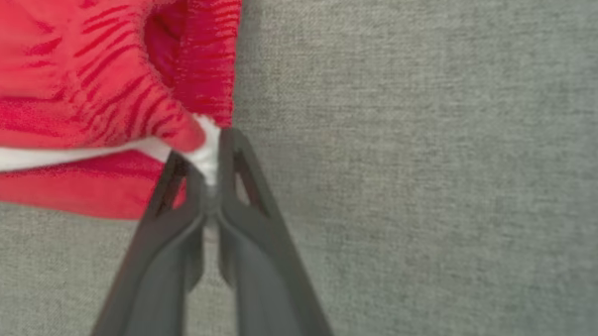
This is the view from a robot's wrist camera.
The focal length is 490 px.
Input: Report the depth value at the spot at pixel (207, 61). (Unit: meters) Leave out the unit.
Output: 0.137
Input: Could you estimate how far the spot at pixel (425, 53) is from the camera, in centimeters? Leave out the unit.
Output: 12.9
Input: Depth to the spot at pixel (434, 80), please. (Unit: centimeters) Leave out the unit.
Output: 12.8
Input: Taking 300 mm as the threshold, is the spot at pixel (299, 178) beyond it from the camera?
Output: No
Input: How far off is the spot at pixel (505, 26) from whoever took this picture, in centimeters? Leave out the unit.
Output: 12.4
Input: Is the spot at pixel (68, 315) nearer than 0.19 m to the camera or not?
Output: Yes
